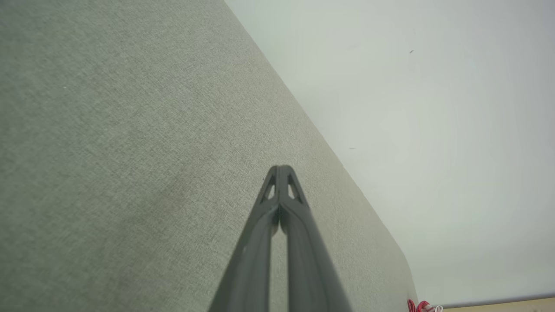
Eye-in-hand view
The surface at (229, 13) is how far from the camera? (in centimetres) Digits only.
30.9
Calculate the distance from the surface at (229, 13) to the surface at (99, 17). (in centimetres) Digits only.
20.4
How far does the surface at (167, 262) sit from the surface at (155, 191)? (in centimetres) Digits only.
4.3
Distance of the surface at (500, 17) from the lens? (in centimetres) Digits only.
37.8
Distance of the surface at (155, 191) from the lens? (in centimetres) Digits only.
13.2
How far from the camera would you say the surface at (162, 277) is? (in centimetres) Digits only.
12.0
